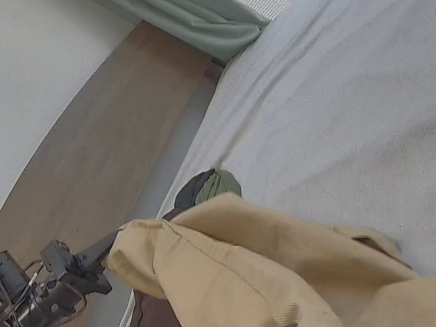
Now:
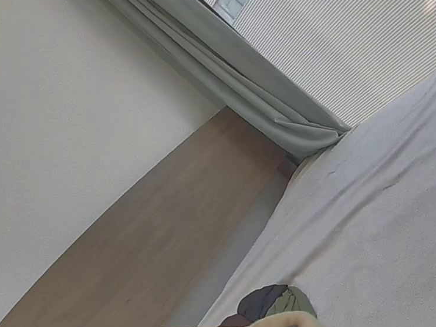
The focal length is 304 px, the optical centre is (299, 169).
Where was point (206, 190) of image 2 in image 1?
[135, 106]
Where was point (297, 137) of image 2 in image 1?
[218, 38]
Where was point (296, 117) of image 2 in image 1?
[215, 18]
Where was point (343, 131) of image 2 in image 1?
[264, 25]
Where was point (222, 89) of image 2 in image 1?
[135, 4]
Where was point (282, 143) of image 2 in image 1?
[204, 47]
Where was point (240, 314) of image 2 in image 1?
[176, 207]
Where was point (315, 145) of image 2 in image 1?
[238, 42]
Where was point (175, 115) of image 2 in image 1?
[91, 40]
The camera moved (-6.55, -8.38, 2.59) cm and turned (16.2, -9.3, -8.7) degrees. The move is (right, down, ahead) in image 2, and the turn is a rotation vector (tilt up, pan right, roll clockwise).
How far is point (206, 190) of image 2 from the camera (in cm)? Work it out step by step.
Match in image 1: (135, 106)
Lens distortion: too large to triangulate
Estimated depth ≈ 120.4 cm
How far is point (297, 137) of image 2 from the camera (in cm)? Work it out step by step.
Match in image 1: (218, 38)
Lens distortion: too large to triangulate
Estimated depth ≈ 136.2 cm
